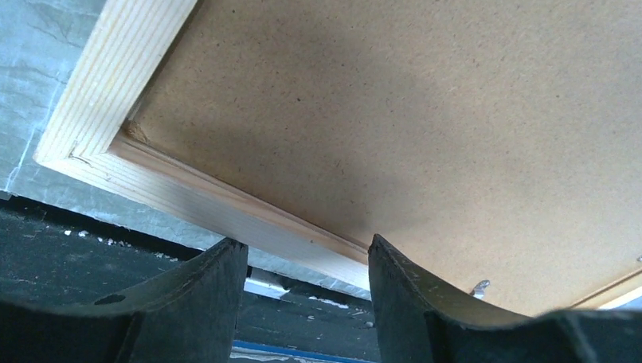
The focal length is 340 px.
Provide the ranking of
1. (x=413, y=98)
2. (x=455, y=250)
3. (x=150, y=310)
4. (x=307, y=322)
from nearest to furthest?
(x=150, y=310) → (x=413, y=98) → (x=455, y=250) → (x=307, y=322)

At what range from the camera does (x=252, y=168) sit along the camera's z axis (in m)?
0.125

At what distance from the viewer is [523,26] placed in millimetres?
107

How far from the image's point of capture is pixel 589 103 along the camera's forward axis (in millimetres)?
136

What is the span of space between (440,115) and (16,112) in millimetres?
138

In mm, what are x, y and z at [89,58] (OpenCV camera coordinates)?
(-55, -29, 79)

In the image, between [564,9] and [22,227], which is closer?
[564,9]

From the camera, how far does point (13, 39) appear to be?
0.090 metres

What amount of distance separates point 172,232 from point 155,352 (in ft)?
0.292

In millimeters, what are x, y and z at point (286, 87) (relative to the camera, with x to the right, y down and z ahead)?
(-11, -29, 107)

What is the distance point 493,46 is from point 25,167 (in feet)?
0.531

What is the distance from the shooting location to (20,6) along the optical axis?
8.5 cm

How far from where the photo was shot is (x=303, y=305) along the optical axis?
206mm

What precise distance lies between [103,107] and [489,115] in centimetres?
12.7

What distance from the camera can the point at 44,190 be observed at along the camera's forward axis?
12.4 cm

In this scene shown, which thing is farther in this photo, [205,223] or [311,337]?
[311,337]

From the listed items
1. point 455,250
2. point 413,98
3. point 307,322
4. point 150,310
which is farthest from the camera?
point 307,322

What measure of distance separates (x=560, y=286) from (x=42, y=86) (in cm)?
29.6

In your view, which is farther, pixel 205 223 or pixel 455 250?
pixel 455 250

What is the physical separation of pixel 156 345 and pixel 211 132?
6.6cm

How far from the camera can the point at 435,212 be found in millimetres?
161

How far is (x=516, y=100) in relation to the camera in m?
0.127

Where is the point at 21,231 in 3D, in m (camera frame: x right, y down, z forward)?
(-0.117, 0.019, 0.131)
